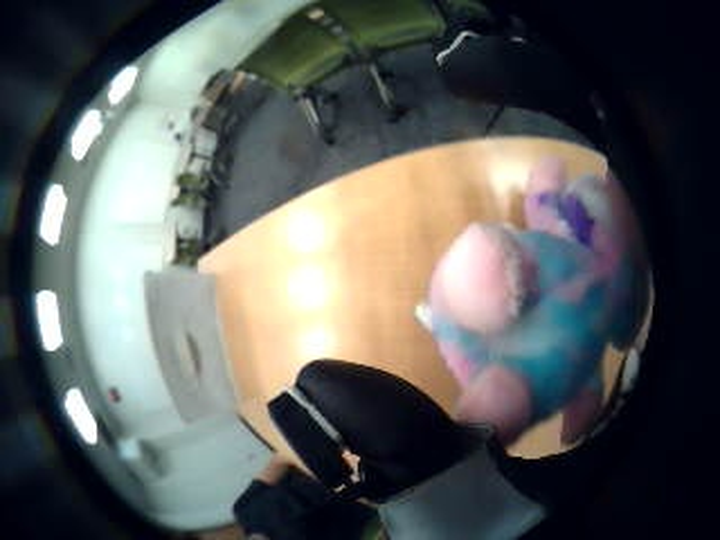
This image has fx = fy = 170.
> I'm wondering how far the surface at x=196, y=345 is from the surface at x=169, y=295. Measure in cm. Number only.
11
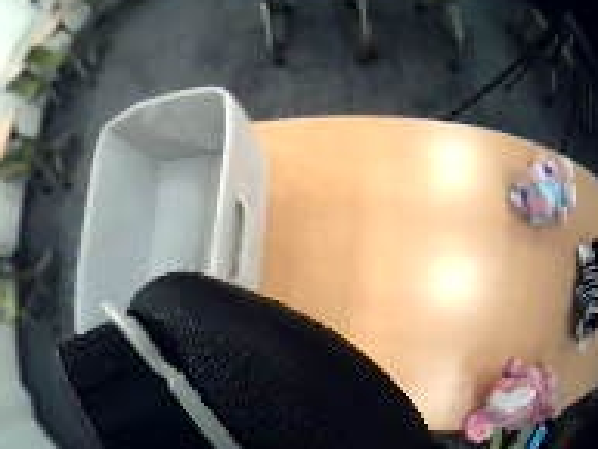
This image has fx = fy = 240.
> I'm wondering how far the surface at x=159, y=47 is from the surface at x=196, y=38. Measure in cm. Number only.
36
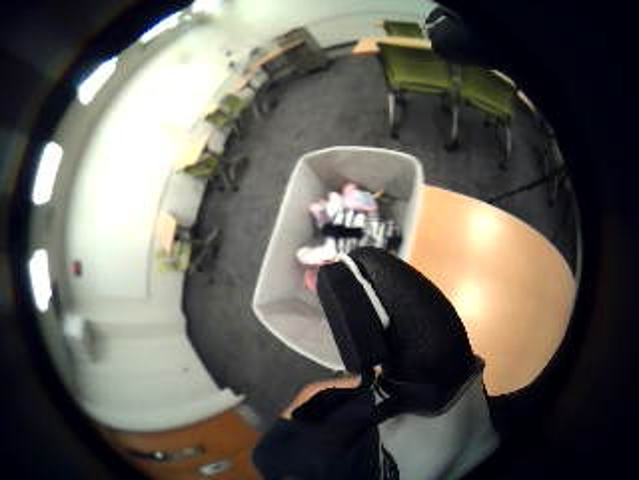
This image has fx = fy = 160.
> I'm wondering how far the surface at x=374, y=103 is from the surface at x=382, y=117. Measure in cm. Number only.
26
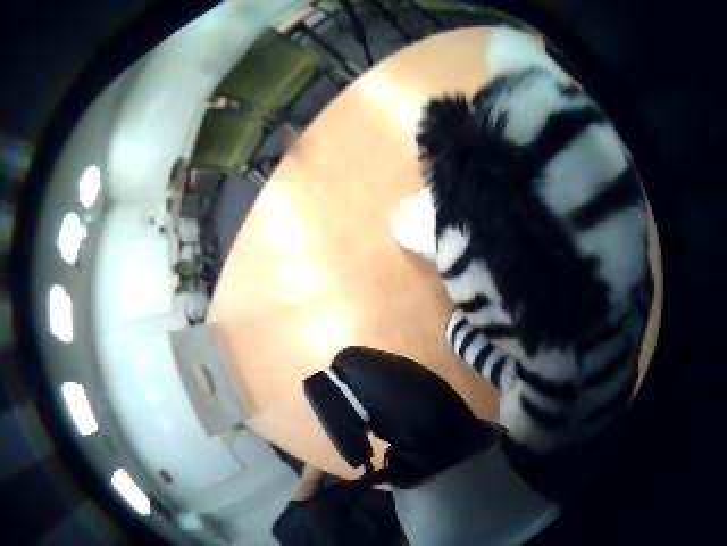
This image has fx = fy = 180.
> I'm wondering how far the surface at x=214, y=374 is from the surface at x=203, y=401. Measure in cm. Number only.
9
